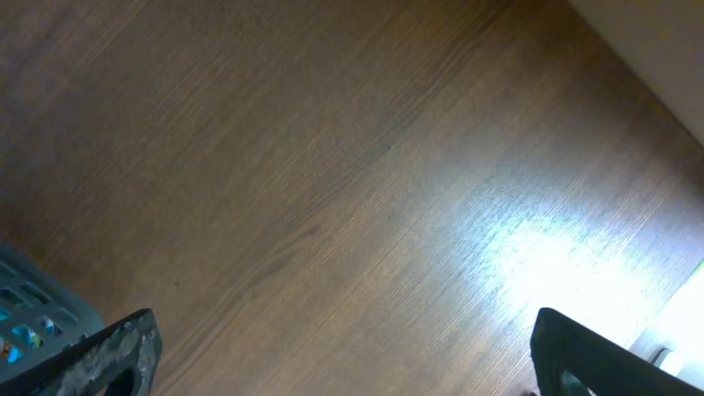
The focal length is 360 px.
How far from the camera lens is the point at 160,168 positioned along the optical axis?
0.356 metres

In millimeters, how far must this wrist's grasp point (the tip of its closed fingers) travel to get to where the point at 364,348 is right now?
319

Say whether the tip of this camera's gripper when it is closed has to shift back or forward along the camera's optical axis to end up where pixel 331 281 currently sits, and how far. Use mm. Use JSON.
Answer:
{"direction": "forward", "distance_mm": 284}

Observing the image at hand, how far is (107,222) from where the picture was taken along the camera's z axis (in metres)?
0.353

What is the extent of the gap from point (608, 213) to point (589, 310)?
0.378ft

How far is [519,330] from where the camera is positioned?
0.404 metres

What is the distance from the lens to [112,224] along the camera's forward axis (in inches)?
13.91

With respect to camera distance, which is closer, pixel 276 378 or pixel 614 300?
pixel 276 378

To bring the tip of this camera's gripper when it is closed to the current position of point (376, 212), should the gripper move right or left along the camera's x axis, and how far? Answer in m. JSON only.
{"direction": "right", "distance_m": 0.030}

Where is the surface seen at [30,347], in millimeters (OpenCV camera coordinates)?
(-268, 127, 298)

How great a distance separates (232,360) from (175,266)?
0.375 ft

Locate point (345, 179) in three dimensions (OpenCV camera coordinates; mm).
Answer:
(-3, -18, 377)

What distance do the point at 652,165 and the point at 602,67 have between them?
13.0 cm

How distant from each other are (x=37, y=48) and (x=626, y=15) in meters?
0.586

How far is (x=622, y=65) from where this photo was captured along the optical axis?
0.405 meters

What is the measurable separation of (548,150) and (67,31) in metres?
0.512

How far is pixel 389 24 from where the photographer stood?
14.77 inches

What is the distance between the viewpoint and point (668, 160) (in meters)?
0.416

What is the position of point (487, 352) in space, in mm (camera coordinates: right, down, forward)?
(157, 176, 401)

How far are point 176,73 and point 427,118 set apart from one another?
261 millimetres

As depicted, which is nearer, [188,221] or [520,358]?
[188,221]

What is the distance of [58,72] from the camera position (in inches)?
13.50

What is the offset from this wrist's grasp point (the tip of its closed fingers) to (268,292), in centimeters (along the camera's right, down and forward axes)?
(-8.3, 6.5, 27.8)

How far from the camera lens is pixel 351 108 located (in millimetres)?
374
